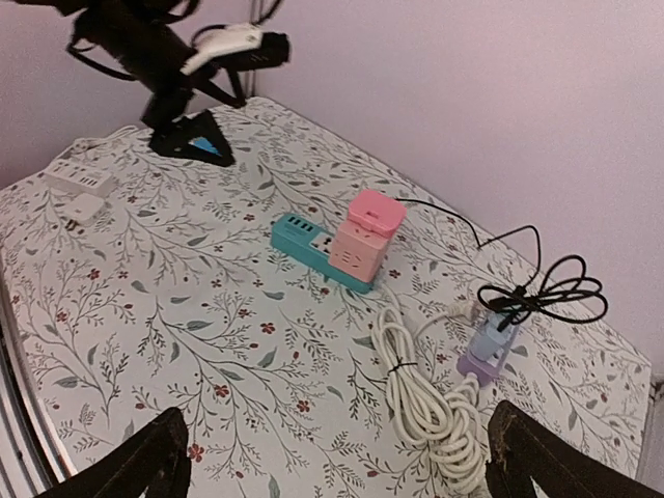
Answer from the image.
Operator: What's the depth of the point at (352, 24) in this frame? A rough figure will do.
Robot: 613 millimeters
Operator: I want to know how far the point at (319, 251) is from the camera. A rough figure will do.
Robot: 470 millimeters
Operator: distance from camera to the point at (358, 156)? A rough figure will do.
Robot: 728 millimeters
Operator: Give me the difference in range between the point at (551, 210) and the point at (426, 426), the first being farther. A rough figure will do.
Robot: 192 millimeters
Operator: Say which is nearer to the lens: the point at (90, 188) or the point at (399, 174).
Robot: the point at (90, 188)
